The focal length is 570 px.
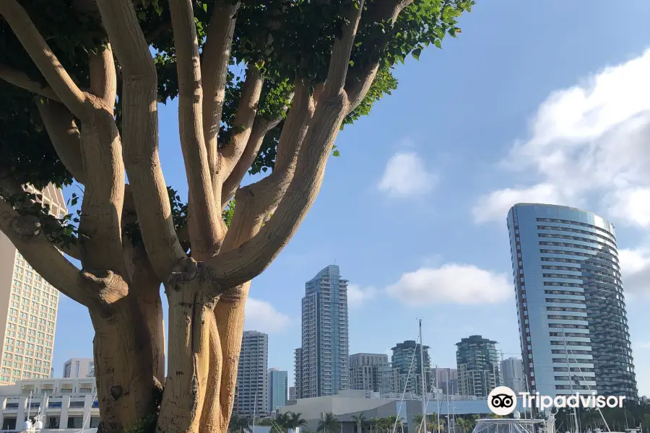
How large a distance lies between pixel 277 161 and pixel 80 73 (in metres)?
2.94

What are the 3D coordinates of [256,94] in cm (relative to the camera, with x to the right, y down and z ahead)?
(-101, -182, 852)

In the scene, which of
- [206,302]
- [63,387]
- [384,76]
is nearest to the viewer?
[206,302]

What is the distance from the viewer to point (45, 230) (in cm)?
672

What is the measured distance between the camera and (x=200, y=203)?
259 inches

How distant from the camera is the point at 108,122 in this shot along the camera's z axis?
6.78 meters

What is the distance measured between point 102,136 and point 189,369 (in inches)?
115

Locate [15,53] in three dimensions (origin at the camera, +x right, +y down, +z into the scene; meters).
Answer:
(-3.73, -1.96, 6.91)

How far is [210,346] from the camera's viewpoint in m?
6.39

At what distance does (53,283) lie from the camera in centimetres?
653

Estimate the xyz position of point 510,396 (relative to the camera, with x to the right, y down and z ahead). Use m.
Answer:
(6.10, 5.91, 18.83)

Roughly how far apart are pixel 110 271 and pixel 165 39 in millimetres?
3728

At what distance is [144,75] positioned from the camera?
18.8ft

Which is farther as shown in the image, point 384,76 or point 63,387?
point 63,387

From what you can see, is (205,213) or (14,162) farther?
(14,162)

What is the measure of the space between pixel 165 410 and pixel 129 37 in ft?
12.5

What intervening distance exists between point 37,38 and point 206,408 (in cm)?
434

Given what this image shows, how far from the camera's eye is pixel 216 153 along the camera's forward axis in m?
7.37

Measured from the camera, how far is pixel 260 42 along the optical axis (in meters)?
7.71

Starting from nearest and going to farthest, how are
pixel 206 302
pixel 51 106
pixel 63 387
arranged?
1. pixel 206 302
2. pixel 51 106
3. pixel 63 387

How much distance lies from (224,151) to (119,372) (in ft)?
10.5

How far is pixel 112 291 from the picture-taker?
6.43 meters
